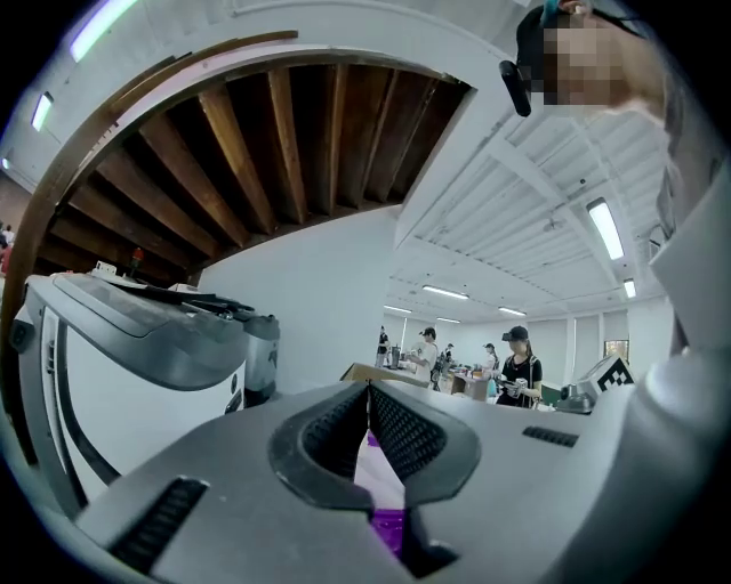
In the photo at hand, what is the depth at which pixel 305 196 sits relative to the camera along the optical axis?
125.1 cm

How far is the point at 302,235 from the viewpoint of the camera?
4.647ft

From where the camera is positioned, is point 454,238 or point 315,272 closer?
point 315,272

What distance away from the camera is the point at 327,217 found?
4.828 ft

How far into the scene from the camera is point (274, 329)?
3.284 feet

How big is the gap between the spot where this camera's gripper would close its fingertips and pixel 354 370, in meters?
0.917

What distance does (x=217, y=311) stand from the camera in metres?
0.367

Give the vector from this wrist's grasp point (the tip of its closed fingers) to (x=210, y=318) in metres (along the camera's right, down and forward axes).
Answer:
(-0.361, 0.002, 0.206)

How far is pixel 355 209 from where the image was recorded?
60.52 inches

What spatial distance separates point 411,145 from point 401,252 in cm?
178.2

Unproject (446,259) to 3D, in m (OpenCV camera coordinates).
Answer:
(1.352, -0.591, 2.683)

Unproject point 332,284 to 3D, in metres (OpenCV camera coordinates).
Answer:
(-0.263, -0.085, 1.407)

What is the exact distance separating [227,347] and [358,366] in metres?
0.734

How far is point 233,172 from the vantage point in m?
0.664

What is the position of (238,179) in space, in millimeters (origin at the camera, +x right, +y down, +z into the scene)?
(-700, -640, 719)

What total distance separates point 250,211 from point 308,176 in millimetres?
482

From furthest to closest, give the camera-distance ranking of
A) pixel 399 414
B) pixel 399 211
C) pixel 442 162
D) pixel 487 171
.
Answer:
pixel 399 211 → pixel 487 171 → pixel 442 162 → pixel 399 414

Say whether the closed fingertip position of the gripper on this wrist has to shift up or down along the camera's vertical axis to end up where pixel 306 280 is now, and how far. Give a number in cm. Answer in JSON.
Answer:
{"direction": "up", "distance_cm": 17.5}

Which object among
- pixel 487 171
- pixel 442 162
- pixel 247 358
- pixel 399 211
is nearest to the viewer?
pixel 247 358

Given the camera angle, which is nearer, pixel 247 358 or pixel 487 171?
pixel 247 358

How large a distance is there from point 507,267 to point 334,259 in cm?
289.7

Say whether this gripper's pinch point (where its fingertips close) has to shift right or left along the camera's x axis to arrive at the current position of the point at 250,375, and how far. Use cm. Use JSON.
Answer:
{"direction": "left", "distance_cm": 60.7}

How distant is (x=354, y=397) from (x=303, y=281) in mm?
1372

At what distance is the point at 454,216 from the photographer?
1.801 m

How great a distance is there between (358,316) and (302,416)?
1376mm

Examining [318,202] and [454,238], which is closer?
[318,202]

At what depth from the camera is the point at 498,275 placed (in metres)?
2.723
